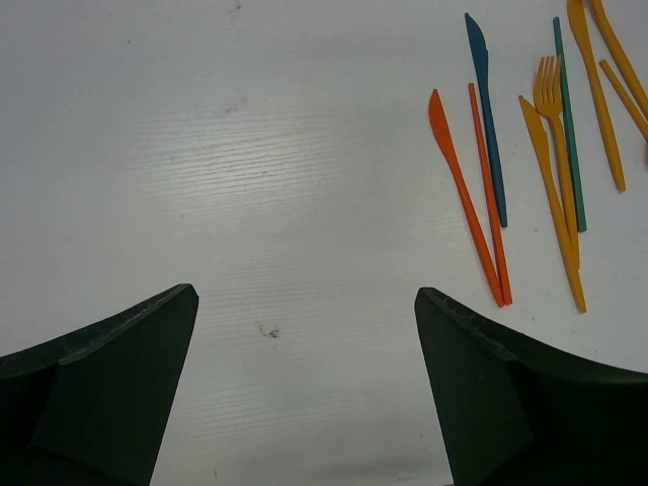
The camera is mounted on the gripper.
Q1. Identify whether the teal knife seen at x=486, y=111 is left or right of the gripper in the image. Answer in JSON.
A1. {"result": "right"}

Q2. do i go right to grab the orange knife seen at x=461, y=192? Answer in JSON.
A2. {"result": true}

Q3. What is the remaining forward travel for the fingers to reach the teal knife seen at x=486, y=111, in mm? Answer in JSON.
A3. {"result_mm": 218}

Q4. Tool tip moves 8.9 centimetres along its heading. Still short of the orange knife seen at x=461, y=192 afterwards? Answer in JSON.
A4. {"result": true}

